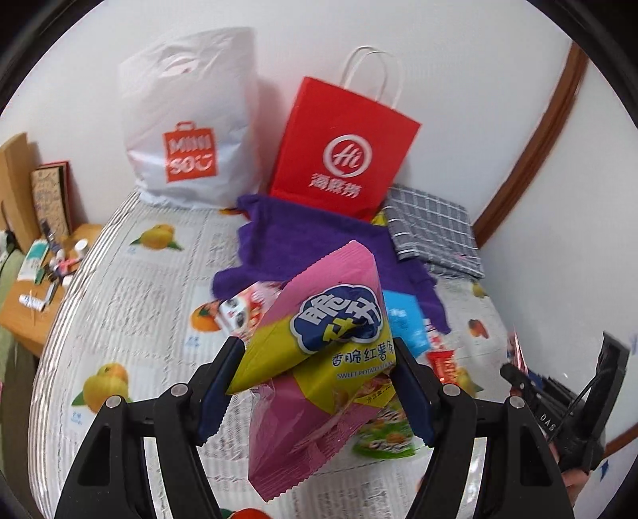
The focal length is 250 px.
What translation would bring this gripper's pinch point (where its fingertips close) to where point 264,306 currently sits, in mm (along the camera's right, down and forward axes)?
(-52, -4, 120)

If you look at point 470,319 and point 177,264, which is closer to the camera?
point 177,264

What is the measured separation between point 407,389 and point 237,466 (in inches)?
7.43

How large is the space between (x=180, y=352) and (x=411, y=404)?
238 millimetres

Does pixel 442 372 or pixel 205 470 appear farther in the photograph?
pixel 442 372

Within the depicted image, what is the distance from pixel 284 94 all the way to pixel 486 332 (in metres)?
0.654

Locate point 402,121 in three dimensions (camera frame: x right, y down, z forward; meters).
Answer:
(0.155, -0.278, 0.354)

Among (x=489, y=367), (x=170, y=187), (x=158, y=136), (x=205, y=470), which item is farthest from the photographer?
(x=489, y=367)

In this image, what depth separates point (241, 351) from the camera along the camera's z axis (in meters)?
0.093

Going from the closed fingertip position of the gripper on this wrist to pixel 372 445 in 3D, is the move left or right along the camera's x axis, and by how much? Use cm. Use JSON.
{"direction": "right", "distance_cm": 5.8}

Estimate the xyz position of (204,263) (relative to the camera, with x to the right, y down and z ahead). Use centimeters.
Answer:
(-15.6, -1.9, 32.1)

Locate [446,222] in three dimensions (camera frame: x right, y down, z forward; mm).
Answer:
(363, -149, 599)

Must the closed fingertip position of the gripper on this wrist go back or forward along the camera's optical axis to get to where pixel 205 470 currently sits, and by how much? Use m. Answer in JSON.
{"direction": "forward", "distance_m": 0.021}

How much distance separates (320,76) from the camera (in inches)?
14.14

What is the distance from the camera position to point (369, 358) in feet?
0.273

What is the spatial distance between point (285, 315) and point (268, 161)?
483 mm

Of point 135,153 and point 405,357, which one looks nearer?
point 405,357

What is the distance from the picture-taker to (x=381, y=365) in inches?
3.33

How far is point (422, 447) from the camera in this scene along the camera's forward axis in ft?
0.747

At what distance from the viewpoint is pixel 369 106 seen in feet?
1.085

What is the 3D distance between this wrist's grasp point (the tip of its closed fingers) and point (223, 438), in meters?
0.152

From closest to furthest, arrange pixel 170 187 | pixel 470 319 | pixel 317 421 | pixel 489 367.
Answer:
pixel 317 421 < pixel 170 187 < pixel 489 367 < pixel 470 319

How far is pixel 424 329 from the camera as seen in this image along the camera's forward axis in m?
0.296

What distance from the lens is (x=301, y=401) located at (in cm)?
8.1

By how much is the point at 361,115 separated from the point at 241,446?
47.9cm

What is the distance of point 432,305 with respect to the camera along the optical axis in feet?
1.223

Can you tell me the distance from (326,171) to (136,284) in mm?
359
